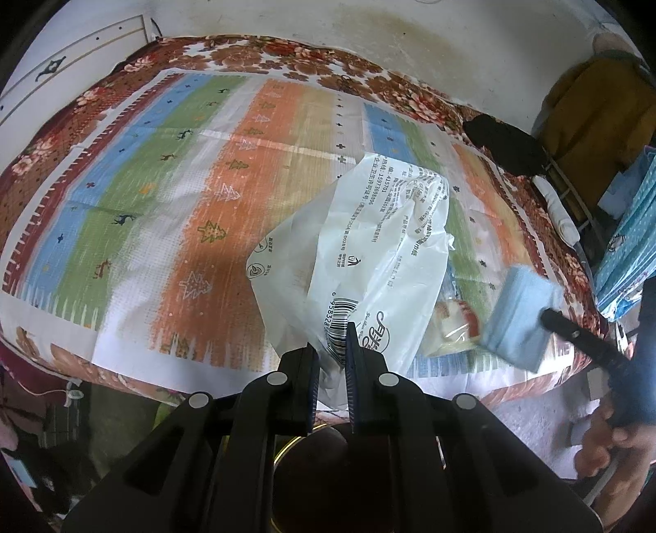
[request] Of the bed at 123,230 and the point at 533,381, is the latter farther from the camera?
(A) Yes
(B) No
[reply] A
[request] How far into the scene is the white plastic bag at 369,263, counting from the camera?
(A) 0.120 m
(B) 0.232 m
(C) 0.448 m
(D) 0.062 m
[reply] A
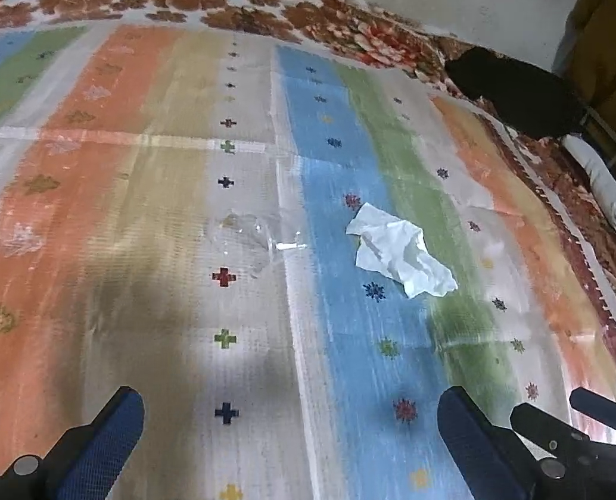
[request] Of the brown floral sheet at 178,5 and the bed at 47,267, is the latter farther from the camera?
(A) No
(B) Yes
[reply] A
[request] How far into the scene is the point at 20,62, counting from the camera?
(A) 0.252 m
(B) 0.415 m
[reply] B
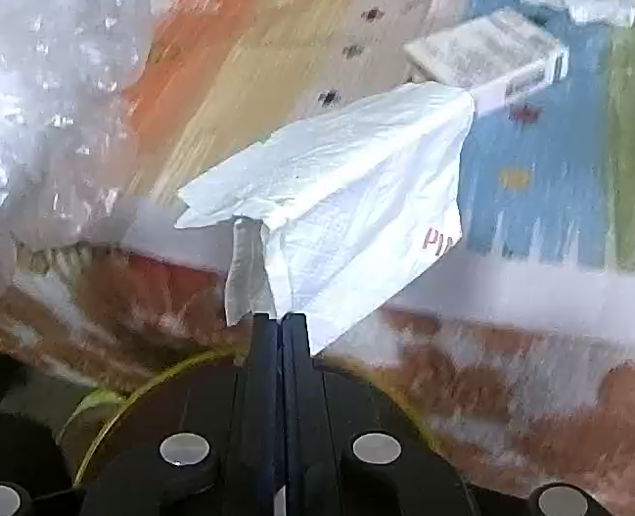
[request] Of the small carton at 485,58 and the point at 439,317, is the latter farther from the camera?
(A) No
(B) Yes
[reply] A
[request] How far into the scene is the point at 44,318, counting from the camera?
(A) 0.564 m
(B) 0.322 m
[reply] A
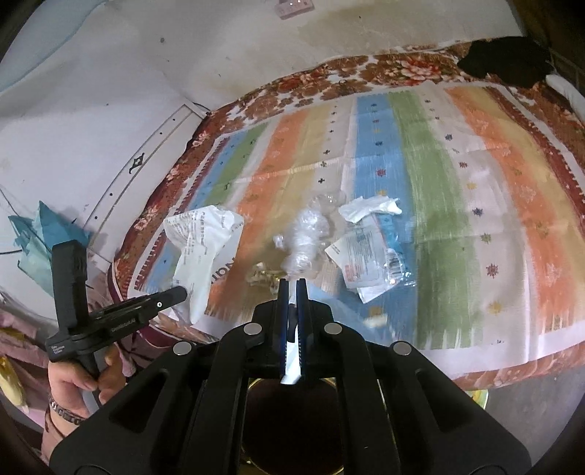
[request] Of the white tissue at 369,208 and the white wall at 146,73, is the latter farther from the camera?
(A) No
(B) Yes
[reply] B
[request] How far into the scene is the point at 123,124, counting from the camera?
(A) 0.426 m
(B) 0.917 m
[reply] B
